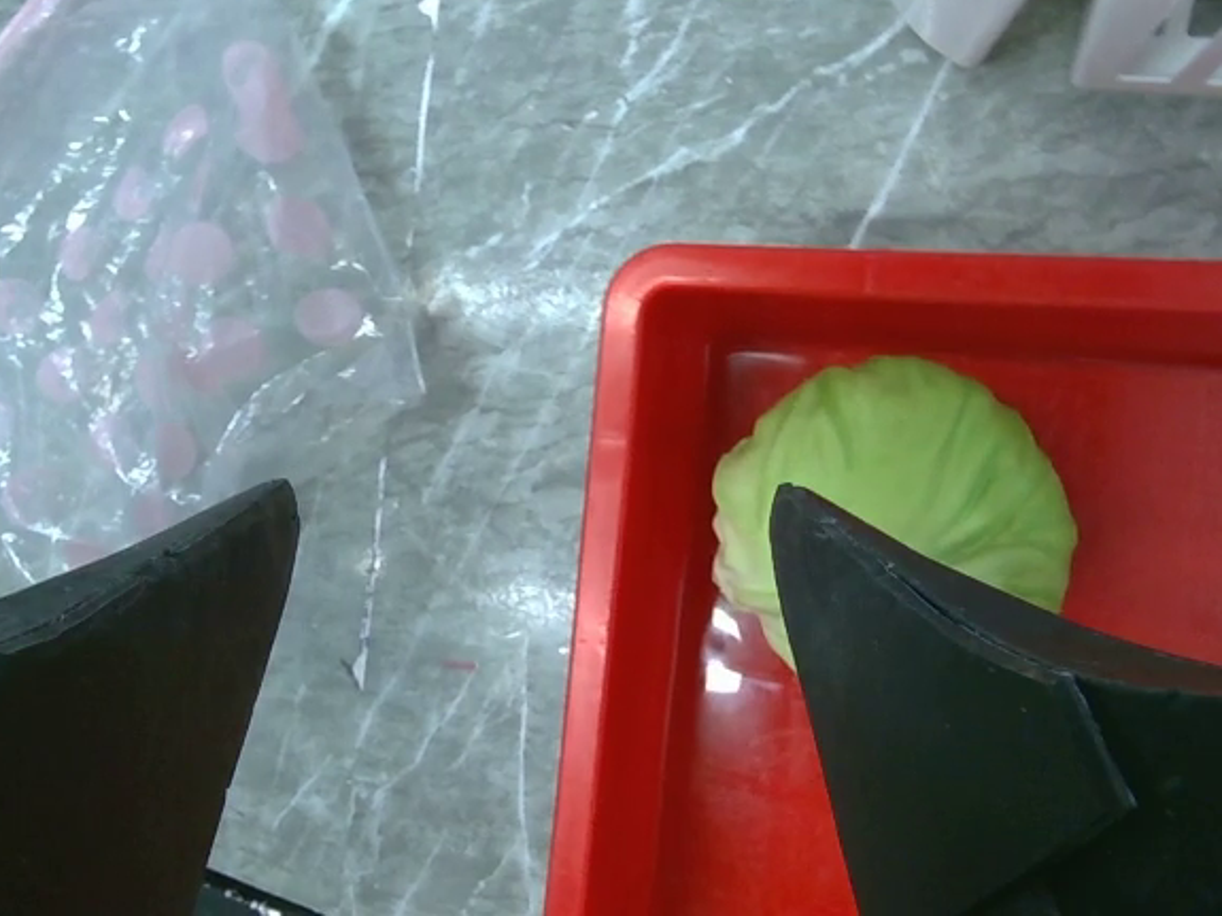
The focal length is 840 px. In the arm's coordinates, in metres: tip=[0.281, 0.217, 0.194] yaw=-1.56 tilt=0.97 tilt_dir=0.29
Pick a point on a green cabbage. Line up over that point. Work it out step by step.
Green cabbage: pixel (904, 470)
Going straight down, the gripper lands at: (725, 467)
Error right in the image ~ 0.063 m
Error up in the image ~ 0.002 m
Image right, in the arm's axes = (cos(yaw), sin(yaw)) = (cos(-1.56), sin(-1.56)) = (0.011, -1.000)
Image up, in the arm's axes = (-sin(yaw), cos(yaw)) = (1.000, 0.011)
Move = error right * image right + error up * image up = 0.063 * (0.011, -1.000) + 0.002 * (1.000, 0.011) = (0.003, -0.063) m
Goal = tip + move = (0.281, 0.217) + (0.003, -0.063) = (0.284, 0.154) m
Distance to move = sqrt(0.003**2 + (-0.063)**2) = 0.063 m
Already lined up (within 0.02 m)? 0.063 >= 0.02, so no
